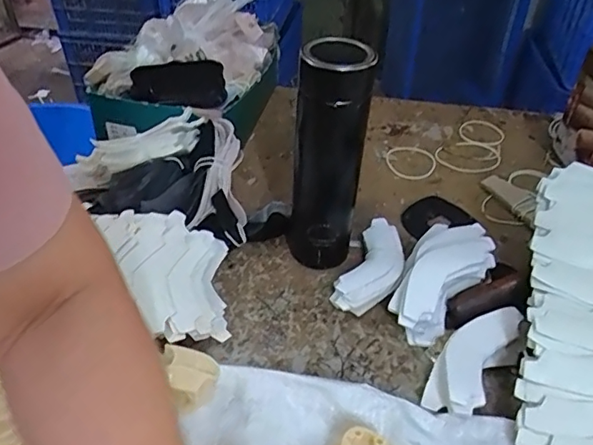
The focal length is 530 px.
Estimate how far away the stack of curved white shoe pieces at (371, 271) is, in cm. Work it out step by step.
Edge pixels: (393, 225), (344, 311)
True size ≈ 10.1 cm
Size in pixels = √((393 - 344)² + (311 - 225)²) = 99 px
Depth = focal length · true size / size in pixels = 530 · 10.1 / 99 = 54.1 cm
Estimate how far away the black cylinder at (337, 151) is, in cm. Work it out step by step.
Edge pixels: (340, 37), (322, 269)
True size ≈ 21.8 cm
Size in pixels = √((340 - 322)² + (269 - 37)²) = 233 px
Depth = focal length · true size / size in pixels = 530 · 21.8 / 233 = 49.6 cm
